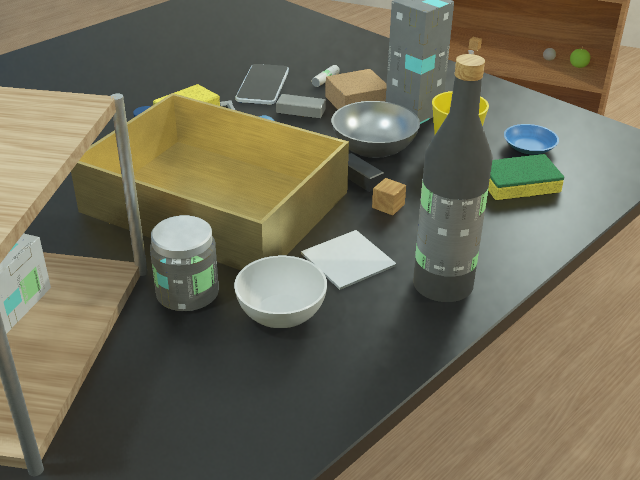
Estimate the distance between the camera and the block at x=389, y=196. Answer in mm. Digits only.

1178

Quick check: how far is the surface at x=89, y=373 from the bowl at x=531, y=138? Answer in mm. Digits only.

795

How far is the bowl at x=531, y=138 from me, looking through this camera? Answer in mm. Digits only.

1367

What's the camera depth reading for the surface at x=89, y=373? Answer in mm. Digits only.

938

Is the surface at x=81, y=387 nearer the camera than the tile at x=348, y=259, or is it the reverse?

surface at x=81, y=387

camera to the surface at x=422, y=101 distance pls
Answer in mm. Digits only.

1386

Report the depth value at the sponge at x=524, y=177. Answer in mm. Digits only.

1226

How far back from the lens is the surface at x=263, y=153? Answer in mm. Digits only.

1273

